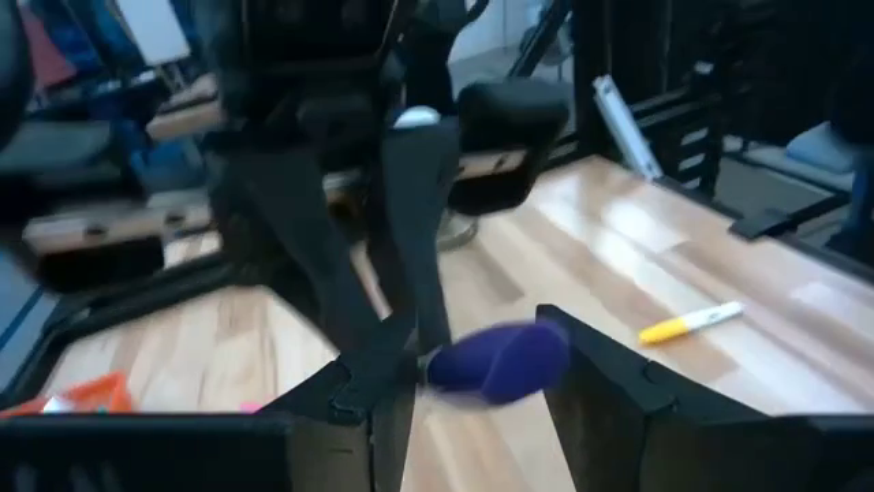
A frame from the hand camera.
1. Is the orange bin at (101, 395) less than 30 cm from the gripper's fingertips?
Nope.
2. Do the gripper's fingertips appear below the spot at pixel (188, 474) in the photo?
Nope.
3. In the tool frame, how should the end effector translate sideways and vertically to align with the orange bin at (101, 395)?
Left: 28.5 cm, then down: 17.6 cm.
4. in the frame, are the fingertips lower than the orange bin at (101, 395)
Nope.
